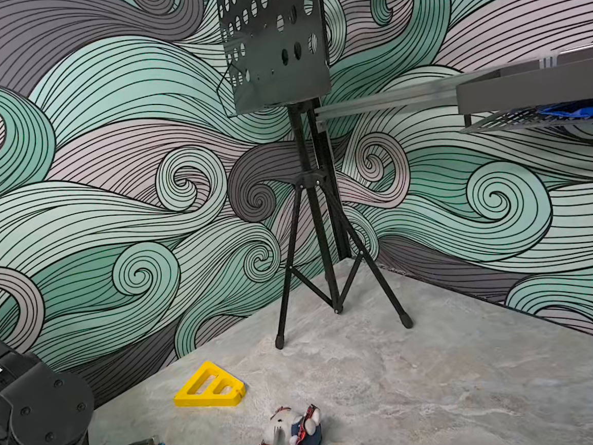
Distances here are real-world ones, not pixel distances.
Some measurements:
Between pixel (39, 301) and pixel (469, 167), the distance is 86 centimeters.
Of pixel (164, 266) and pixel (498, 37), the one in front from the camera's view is pixel (498, 37).
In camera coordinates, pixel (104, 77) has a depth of 65 centimeters.
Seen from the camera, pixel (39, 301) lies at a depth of 63 centimeters.
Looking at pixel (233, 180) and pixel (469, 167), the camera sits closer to pixel (469, 167).
